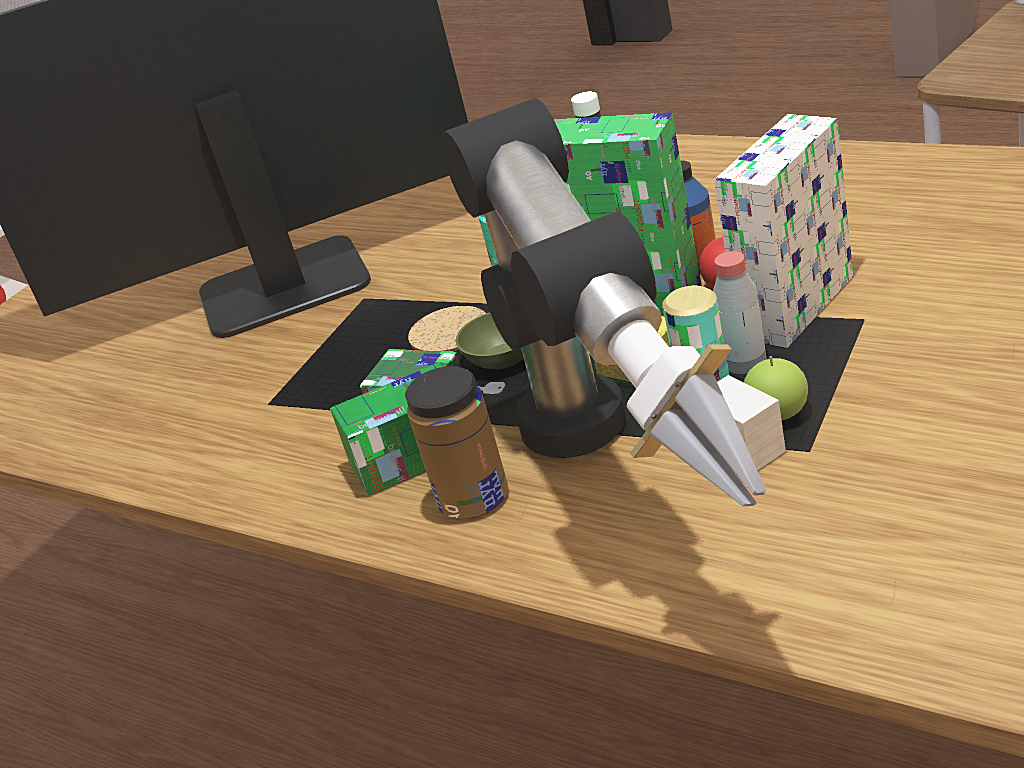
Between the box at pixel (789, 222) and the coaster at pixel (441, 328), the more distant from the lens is the coaster.
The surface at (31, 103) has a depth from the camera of 1.6 m.
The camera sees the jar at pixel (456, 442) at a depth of 1.3 m.
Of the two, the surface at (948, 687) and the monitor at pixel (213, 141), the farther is the monitor at pixel (213, 141).
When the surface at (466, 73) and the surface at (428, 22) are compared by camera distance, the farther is the surface at (466, 73).
